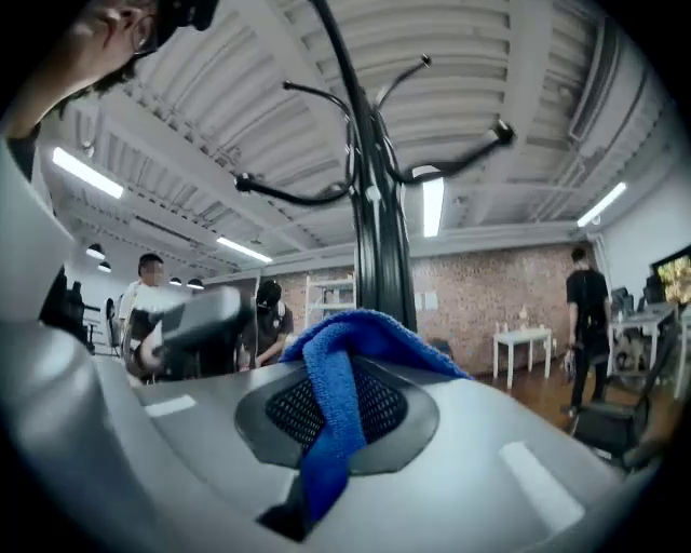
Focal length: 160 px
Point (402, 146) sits 149.9 cm from the camera.
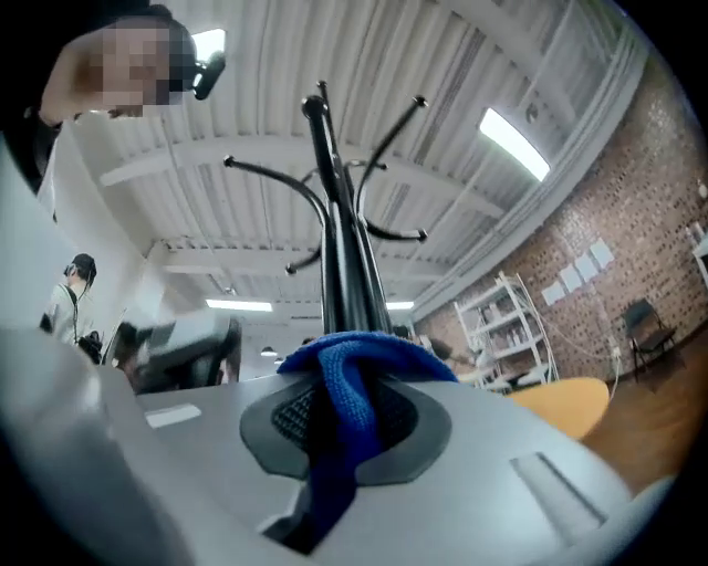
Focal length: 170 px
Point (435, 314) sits 396.5 cm from the camera.
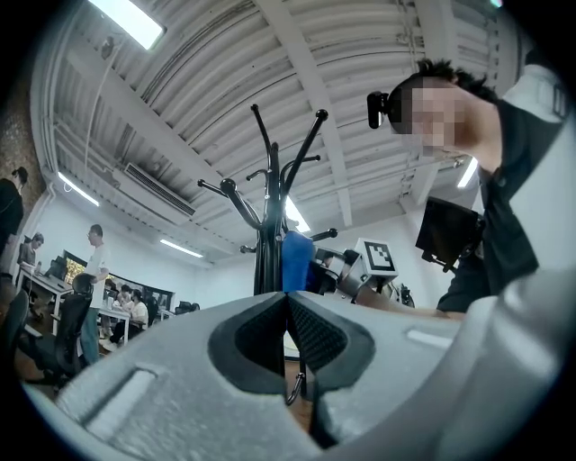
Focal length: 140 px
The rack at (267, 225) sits 25.0 cm from the camera.
